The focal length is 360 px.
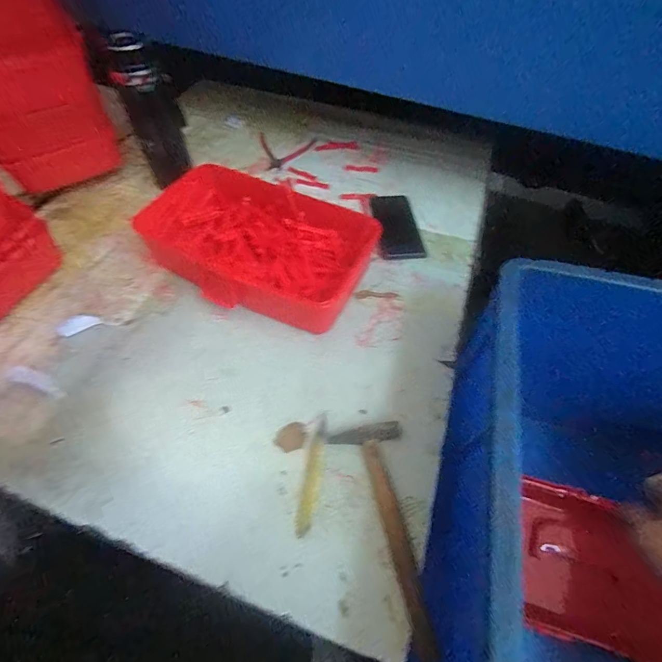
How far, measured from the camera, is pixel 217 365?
511 millimetres

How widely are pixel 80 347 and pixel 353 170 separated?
2.016ft

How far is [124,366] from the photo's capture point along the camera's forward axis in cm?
50.7

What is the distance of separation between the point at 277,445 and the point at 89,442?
236mm

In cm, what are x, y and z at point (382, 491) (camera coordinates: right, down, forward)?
(6.1, 18.8, 42.0)

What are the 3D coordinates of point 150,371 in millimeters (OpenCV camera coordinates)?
(-254, 57, 506)

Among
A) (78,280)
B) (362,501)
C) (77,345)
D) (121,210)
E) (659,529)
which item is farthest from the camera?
(121,210)

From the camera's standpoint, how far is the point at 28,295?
565 millimetres

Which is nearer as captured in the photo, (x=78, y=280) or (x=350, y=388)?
(x=350, y=388)

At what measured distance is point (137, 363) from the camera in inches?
20.12

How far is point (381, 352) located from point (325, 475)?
0.617 ft

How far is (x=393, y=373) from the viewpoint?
0.503m

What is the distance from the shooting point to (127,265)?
2.009 ft

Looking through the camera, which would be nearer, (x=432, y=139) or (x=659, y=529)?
(x=659, y=529)

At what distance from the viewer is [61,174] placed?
2.212 ft

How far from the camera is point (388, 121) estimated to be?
2.779ft

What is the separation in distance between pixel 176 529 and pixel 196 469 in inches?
2.52

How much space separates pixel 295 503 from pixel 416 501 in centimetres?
13.9

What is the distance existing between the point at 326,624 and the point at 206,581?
0.129 metres

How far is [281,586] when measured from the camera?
0.368m

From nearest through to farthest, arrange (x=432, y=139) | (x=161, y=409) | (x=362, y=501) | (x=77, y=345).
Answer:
(x=362, y=501), (x=161, y=409), (x=77, y=345), (x=432, y=139)

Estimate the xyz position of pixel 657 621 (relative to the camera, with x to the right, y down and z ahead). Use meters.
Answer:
(0.478, 0.426, 0.527)

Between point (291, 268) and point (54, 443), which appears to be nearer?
point (54, 443)
